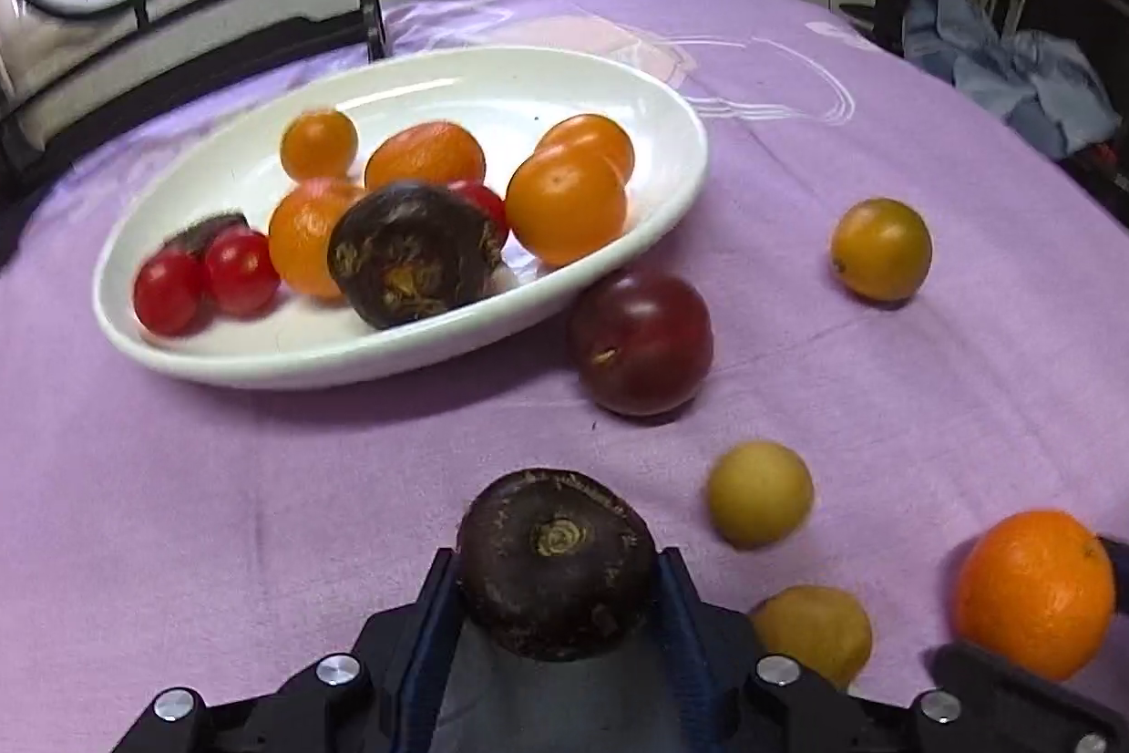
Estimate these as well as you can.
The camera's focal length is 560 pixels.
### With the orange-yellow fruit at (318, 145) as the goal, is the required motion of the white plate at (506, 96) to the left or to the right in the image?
left

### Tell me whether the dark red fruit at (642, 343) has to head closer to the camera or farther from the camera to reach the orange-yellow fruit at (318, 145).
farther

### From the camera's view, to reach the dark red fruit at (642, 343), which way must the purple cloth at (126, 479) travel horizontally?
right

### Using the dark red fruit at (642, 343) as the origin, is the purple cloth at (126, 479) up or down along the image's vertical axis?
down

